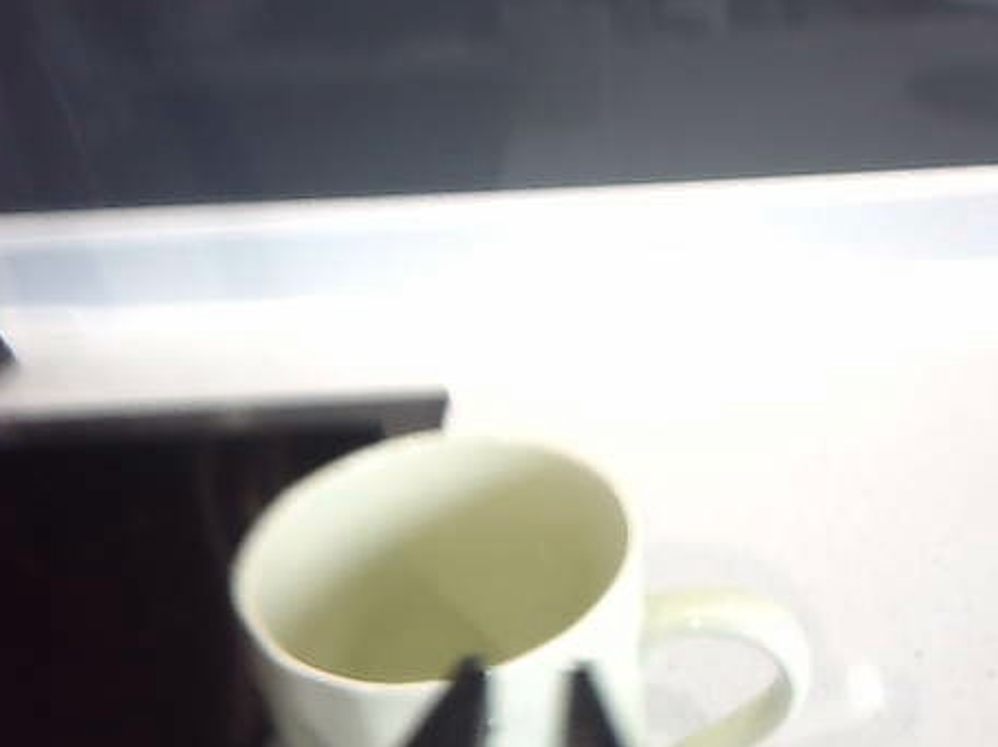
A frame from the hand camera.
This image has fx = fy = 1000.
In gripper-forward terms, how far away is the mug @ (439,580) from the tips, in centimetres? 12.0
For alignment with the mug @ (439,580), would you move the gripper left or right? left
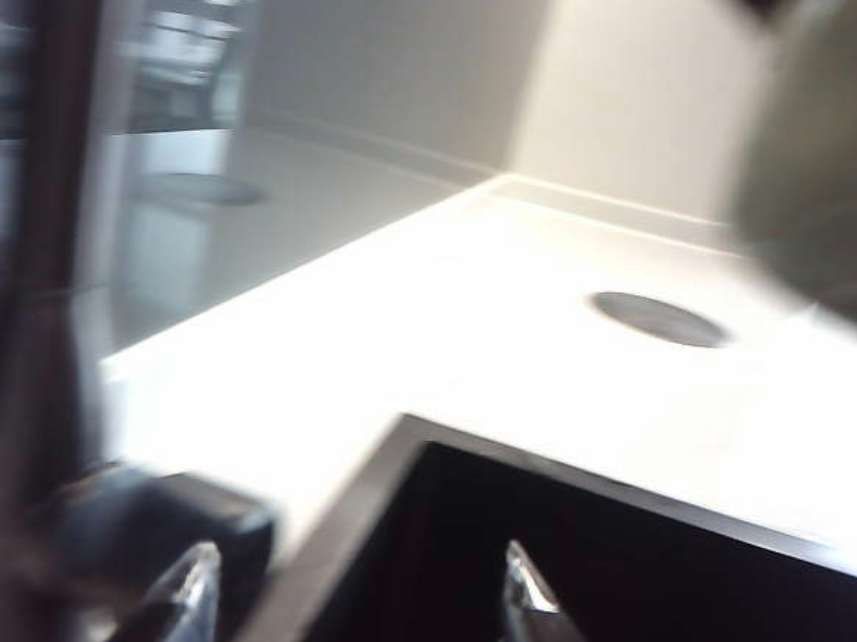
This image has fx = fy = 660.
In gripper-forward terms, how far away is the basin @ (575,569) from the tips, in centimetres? 21.2
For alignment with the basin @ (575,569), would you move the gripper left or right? right
